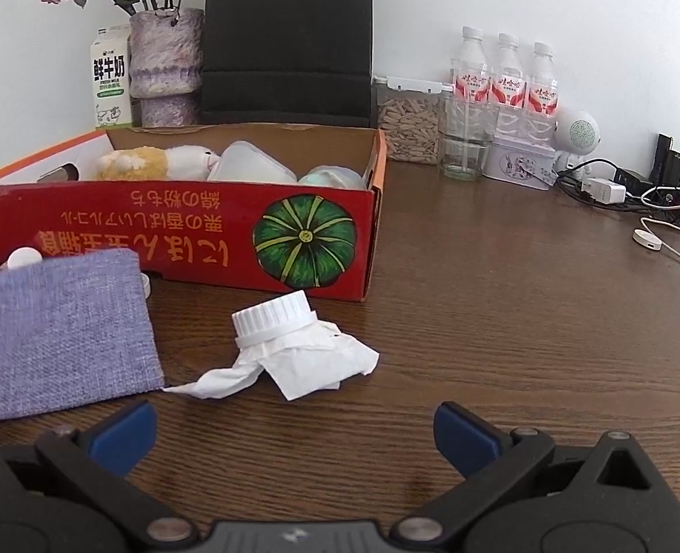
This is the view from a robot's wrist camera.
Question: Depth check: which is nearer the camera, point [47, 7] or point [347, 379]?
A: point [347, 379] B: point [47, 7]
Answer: A

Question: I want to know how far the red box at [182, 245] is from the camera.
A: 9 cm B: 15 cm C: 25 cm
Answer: C

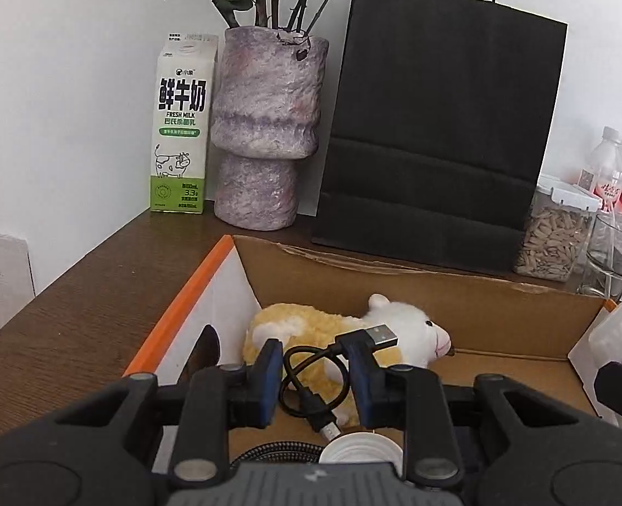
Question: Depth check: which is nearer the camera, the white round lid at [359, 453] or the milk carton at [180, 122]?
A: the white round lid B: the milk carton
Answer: A

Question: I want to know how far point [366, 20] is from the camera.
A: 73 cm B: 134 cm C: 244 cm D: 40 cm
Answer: D

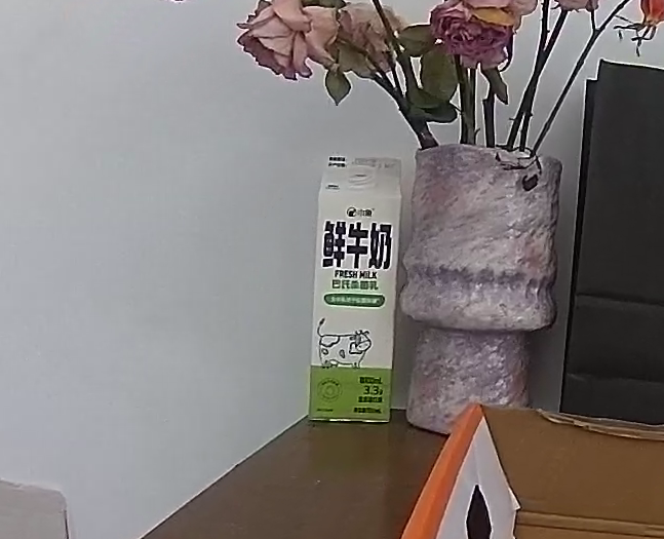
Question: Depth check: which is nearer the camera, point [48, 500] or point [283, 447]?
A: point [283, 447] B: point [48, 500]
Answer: A

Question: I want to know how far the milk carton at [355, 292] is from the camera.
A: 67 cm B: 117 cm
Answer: A

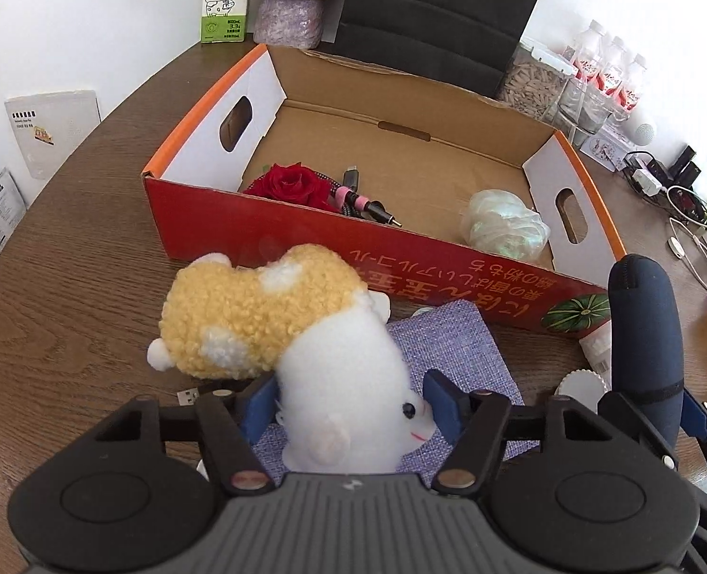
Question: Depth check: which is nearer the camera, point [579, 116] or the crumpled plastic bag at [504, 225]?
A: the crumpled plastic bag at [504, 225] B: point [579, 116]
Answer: A

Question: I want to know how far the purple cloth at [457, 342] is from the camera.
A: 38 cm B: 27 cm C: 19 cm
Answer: C

